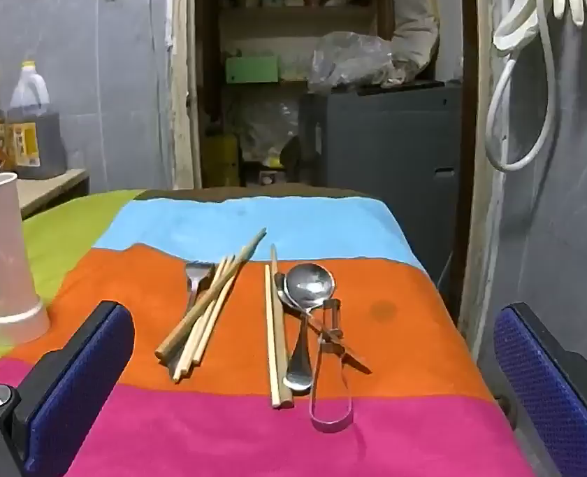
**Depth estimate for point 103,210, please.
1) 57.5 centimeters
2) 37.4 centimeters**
1

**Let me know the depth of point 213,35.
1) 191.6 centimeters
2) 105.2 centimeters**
1

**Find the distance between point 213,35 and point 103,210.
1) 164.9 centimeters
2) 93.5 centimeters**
1

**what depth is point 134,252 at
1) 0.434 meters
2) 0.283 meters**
1

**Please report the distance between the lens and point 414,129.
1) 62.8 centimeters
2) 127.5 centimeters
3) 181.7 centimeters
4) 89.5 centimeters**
2

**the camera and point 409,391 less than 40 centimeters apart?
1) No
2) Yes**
2

